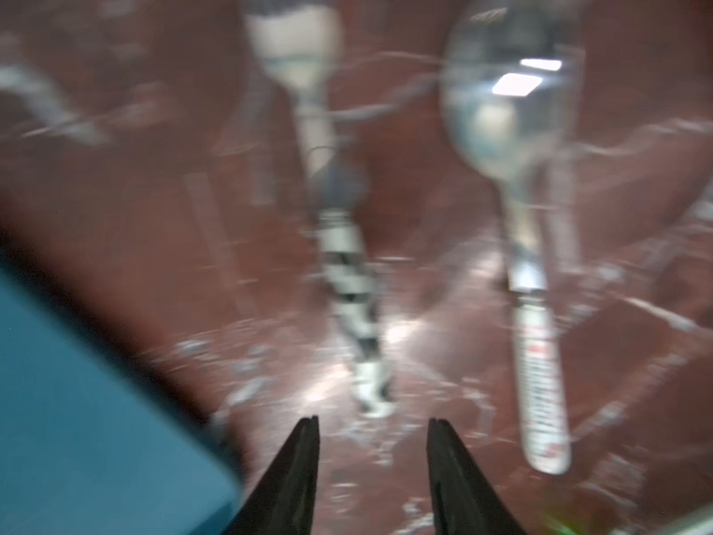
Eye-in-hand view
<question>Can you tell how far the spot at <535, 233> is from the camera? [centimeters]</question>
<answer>11.3 centimeters</answer>
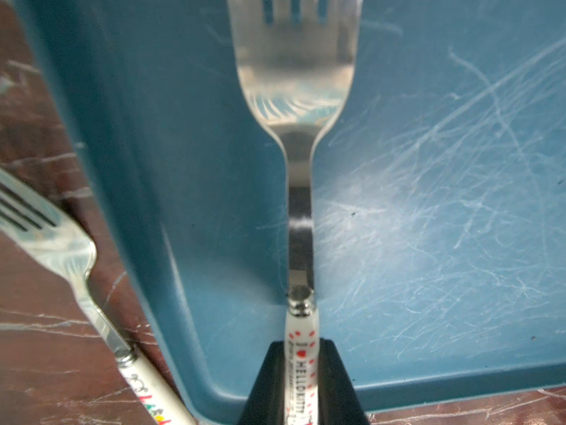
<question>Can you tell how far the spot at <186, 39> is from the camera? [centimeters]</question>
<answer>6.3 centimeters</answer>
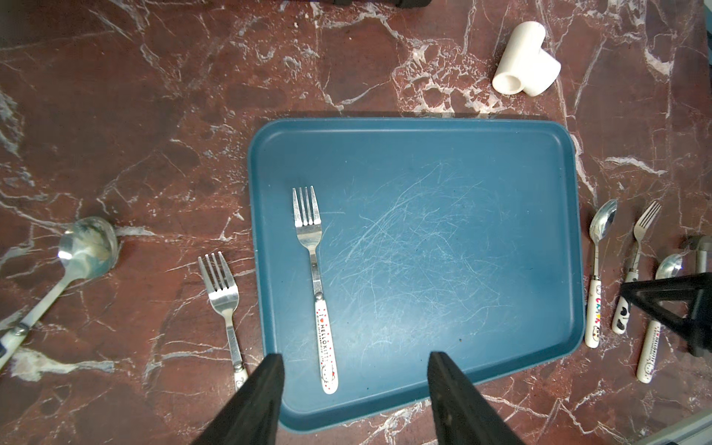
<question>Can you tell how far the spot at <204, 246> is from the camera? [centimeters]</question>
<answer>21.9 centimeters</answer>
